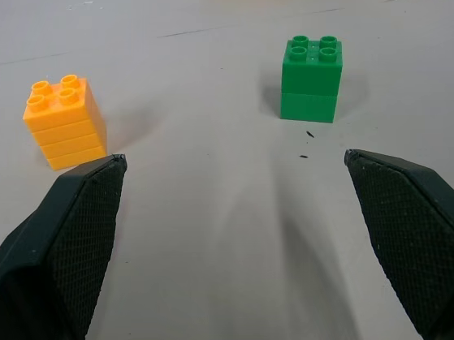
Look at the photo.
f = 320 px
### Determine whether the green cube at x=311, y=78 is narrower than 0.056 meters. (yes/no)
Yes

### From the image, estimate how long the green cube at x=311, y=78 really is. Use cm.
I'd put the green cube at x=311, y=78 at 4.5 centimeters.

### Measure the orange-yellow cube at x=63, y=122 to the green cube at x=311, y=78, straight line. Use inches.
Just about 5.0 inches.

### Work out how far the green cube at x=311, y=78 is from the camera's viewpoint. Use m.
Roughly 0.168 meters.

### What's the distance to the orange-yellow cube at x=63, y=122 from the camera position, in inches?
About 6.2 inches from the camera.

